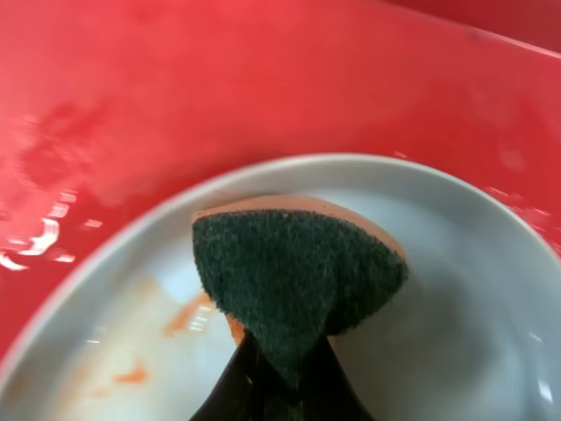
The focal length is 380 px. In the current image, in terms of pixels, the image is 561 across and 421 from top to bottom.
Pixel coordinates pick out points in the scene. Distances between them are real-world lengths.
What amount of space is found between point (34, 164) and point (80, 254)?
27 mm

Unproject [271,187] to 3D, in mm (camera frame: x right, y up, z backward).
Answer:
(-3, 7, -113)

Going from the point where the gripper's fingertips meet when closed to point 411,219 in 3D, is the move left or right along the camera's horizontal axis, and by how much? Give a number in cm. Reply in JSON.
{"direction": "right", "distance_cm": 4.2}

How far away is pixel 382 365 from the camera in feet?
0.401

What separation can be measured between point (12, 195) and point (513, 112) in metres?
0.166

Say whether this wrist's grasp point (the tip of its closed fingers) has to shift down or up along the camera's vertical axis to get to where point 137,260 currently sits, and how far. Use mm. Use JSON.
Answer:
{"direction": "up", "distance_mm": 20}

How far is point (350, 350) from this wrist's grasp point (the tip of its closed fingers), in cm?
3.4

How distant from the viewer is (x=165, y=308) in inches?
4.23

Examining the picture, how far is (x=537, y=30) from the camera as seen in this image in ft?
0.453

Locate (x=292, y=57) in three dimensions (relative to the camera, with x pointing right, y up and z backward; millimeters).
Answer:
(4, 48, -120)

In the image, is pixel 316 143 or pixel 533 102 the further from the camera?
pixel 533 102

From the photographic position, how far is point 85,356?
0.102m

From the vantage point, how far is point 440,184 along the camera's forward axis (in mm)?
118

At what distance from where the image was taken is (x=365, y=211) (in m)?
0.121

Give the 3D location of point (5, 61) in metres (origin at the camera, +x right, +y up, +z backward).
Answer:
(-0.074, 0.040, -0.102)

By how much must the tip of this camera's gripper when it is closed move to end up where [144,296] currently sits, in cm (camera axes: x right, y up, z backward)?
(-3.9, 1.0, -1.1)

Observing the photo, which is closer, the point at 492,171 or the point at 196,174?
the point at 196,174

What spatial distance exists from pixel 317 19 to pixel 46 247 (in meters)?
0.106

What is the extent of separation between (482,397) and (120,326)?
4.81 inches

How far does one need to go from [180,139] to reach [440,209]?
0.084 meters

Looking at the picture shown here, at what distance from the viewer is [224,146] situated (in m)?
0.115

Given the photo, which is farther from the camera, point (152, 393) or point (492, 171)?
point (492, 171)

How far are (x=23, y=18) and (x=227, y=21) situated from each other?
2.17 inches

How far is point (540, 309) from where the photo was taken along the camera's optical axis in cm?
12.7

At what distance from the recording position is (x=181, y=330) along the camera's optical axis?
10.8 cm
